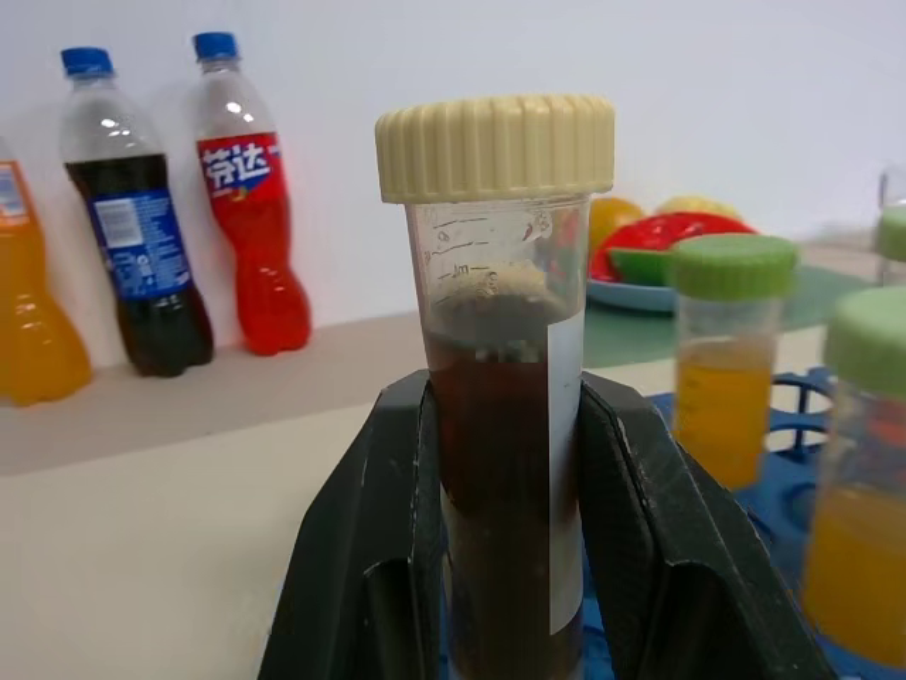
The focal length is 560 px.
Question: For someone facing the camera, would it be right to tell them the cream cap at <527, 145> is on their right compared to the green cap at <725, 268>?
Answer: yes

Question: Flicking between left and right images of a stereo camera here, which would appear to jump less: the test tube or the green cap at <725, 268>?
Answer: the green cap

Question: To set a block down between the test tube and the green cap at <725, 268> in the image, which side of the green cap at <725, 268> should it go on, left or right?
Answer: left

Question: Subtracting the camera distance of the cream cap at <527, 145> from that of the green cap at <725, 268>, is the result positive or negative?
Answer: positive

